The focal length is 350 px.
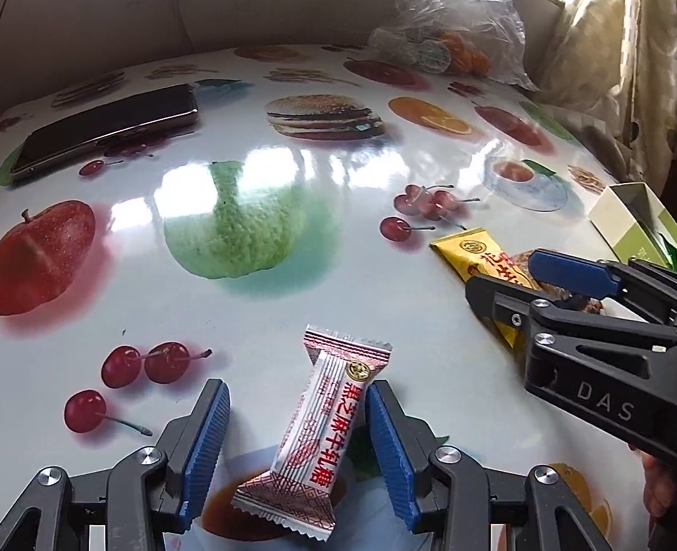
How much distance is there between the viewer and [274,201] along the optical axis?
0.185 metres

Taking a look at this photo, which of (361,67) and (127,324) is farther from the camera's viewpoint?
(361,67)

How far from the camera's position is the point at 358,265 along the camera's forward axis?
0.167 m

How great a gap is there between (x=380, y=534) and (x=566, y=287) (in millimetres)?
156

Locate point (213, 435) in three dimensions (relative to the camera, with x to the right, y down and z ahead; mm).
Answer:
(-37, 48, 92)

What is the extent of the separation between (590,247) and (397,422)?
235mm

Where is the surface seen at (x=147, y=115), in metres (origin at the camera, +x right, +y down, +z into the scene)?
(-0.142, -0.128, 0.218)

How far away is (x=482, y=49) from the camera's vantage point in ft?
1.204

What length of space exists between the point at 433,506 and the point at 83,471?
4.77 inches

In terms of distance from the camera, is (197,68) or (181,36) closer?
(197,68)

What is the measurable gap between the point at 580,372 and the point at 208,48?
0.492 meters

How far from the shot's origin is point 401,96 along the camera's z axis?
31.2cm

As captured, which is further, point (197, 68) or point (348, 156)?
point (197, 68)

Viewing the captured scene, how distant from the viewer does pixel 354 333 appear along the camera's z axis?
0.474ft

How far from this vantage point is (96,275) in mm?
139

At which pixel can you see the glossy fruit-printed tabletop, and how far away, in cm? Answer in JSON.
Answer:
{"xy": [184, 193], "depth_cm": 18.0}

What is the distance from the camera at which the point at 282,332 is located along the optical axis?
0.139m

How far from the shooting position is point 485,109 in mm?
343
